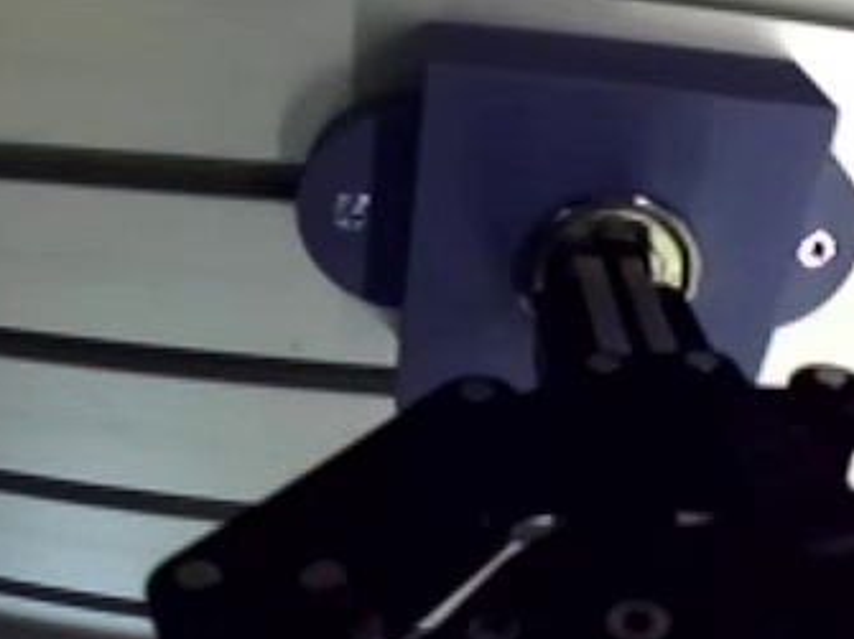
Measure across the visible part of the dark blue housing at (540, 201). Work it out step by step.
True size ~ 11.1 cm
Edge pixels: (299, 226), (842, 172)
Apparent size = sqrt((842 - 299)**2 + (226 - 172)**2) = 546 px
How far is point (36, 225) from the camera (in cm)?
20.4
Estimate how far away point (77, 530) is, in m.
0.251
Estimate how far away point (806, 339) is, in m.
0.218
